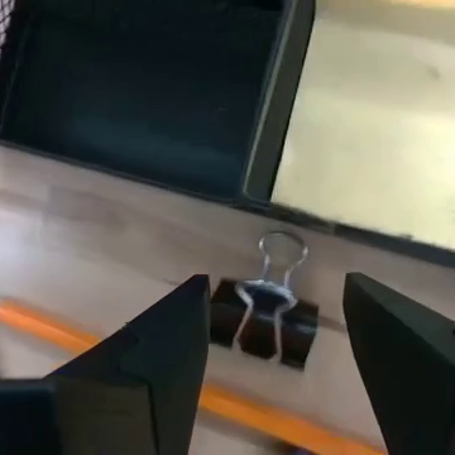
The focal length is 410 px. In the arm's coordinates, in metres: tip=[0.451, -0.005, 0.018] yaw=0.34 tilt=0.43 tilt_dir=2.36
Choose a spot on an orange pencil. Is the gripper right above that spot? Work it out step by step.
Orange pencil: pixel (228, 405)
Going straight down, the gripper lands at: (295, 286)
Gap right in the picture ~ -0.021 m
Gap up in the picture ~ -0.038 m
Picture right, in the arm's axes = (cos(yaw), sin(yaw)) = (cos(0.34), sin(0.34)) = (0.943, 0.333)
Picture up, in the arm's axes = (-sin(yaw), cos(yaw)) = (-0.333, 0.943)
Move = gap right * picture right + gap up * picture up = -0.021 * (0.943, 0.333) + (-0.038) * (-0.333, 0.943) = (-0.007, -0.043) m
Target = tip + move = (0.451, -0.005) + (-0.007, -0.043) = (0.444, -0.048) m
Distance to move = sqrt((-0.007)**2 + (-0.043)**2) = 0.044 m
Lined up (within 0.02 m)? 0.044 >= 0.02, so no
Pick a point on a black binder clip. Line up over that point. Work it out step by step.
Black binder clip: pixel (264, 321)
Going straight down, the gripper lands at: (295, 286)
Gap right in the picture ~ -0.009 m
Gap up in the picture ~ -0.011 m
Picture right, in the arm's axes = (cos(yaw), sin(yaw)) = (cos(0.34), sin(0.34)) = (0.943, 0.333)
Picture up, in the arm's axes = (-sin(yaw), cos(yaw)) = (-0.333, 0.943)
Move = gap right * picture right + gap up * picture up = -0.009 * (0.943, 0.333) + (-0.011) * (-0.333, 0.943) = (-0.005, -0.013) m
Target = tip + move = (0.451, -0.005) + (-0.005, -0.013) = (0.446, -0.018) m
Distance to move = sqrt((-0.005)**2 + (-0.013)**2) = 0.014 m
Already lined up (within 0.02 m)? 0.014 < 0.02, so yes
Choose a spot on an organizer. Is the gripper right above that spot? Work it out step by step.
Organizer: pixel (138, 89)
Going straight down, the gripper lands at: (295, 286)
Gap right in the picture ~ -0.054 m
Gap up in the picture ~ 0.068 m
Picture right, in the arm's axes = (cos(yaw), sin(yaw)) = (cos(0.34), sin(0.34)) = (0.943, 0.333)
Picture up, in the arm's axes = (-sin(yaw), cos(yaw)) = (-0.333, 0.943)
Move = gap right * picture right + gap up * picture up = -0.054 * (0.943, 0.333) + 0.068 * (-0.333, 0.943) = (-0.074, 0.046) m
Target = tip + move = (0.451, -0.005) + (-0.074, 0.046) = (0.377, 0.041) m
Distance to move = sqrt((-0.074)**2 + 0.046**2) = 0.087 m
Lined up (within 0.02 m)? 0.087 >= 0.02, so no
